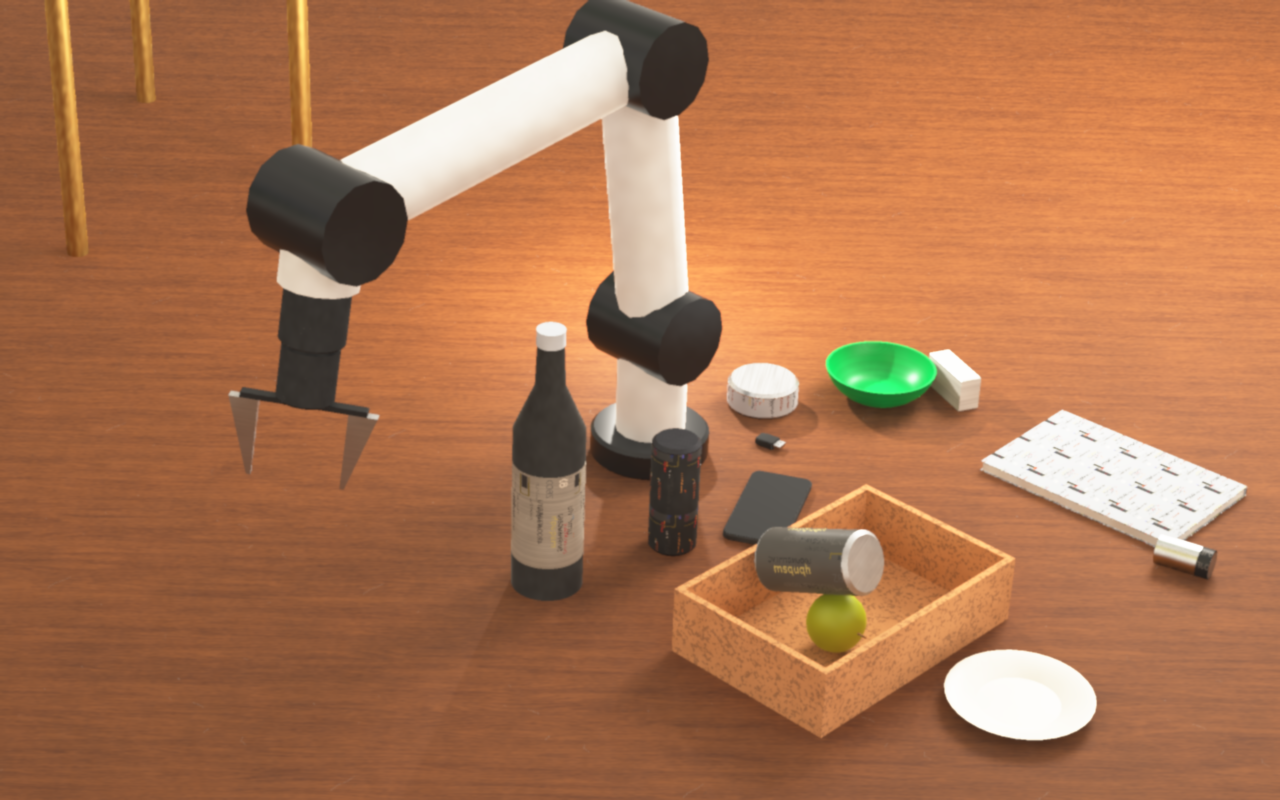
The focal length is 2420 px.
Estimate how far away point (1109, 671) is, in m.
2.454
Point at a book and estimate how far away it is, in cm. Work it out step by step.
Location: (1113, 479)
Edges: (1015, 439), (1211, 520)
Size in the image = √((1211 − 1015)² + (520 − 439)²) = 212 px
Actual size ≈ 25.4 cm
Distance from the camera = focal length × actual size / size in the image = 2420 × 25.4 / 212 = 289.9 cm
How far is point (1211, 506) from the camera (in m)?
2.720
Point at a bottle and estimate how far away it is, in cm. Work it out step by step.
Location: (548, 479)
Edges: (512, 461), (585, 461)
Size in the image = 585 − 512 = 73 px
Actual size ≈ 7.4 cm
Distance from the camera = focal length × actual size / size in the image = 2420 × 7.4 / 73 = 245.3 cm
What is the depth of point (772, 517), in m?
2.676
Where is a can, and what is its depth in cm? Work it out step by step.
Location: (819, 561)
Edges: (754, 559), (883, 563)
Size in the image = √((883 − 754)² + (563 − 559)²) = 129 px
Actual size ≈ 13.3 cm
Distance from the camera = focal length × actual size / size in the image = 2420 × 13.3 / 129 = 249.5 cm
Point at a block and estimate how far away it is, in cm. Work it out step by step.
Location: (955, 381)
Edges: (929, 357), (977, 401)
Size in the image = √((977 − 929)² + (401 − 357)²) = 65 px
Actual size ≈ 8.3 cm
Distance from the camera = focal length × actual size / size in the image = 2420 × 8.3 / 65 = 309.0 cm
